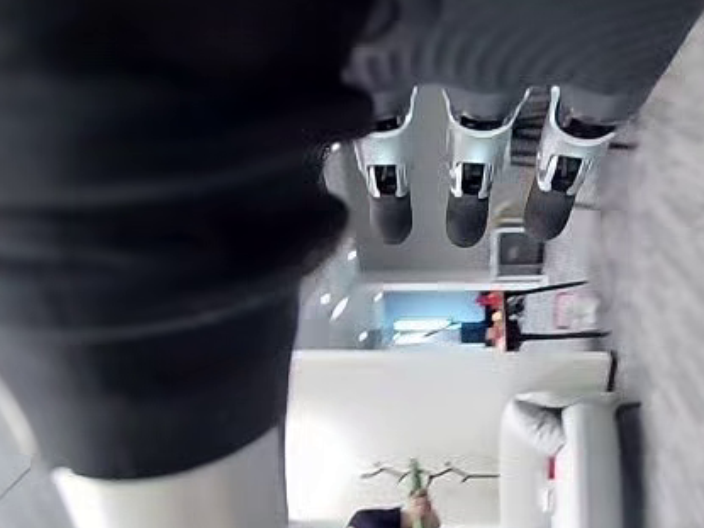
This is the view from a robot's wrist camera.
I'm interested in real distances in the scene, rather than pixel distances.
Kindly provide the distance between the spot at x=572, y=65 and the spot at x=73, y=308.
8.4 cm
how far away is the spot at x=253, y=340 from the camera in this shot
9.5 cm
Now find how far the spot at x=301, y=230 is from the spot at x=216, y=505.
5.9 cm
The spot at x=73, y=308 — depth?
7.7 cm
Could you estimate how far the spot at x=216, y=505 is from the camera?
10.2 cm
